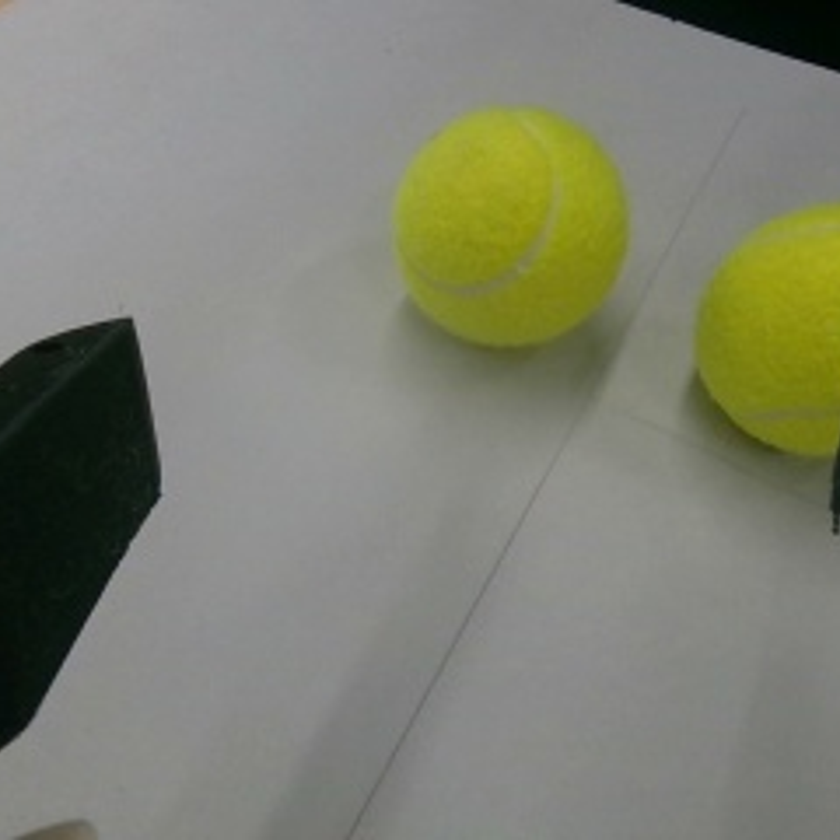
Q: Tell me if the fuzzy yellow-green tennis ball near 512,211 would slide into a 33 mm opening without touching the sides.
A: nope
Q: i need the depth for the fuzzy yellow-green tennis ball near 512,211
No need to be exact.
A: 187 mm
